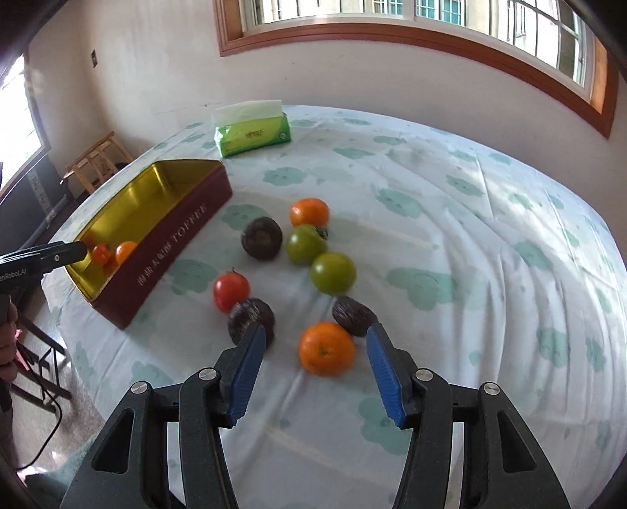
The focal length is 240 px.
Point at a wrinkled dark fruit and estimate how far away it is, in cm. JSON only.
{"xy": [262, 237], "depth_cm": 22.1}
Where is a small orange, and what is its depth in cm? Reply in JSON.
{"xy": [327, 349], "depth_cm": 14.7}
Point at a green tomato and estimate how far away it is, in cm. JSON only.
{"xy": [334, 273], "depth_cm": 18.3}
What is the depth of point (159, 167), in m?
0.325
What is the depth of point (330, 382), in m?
0.159
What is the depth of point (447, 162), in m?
0.352
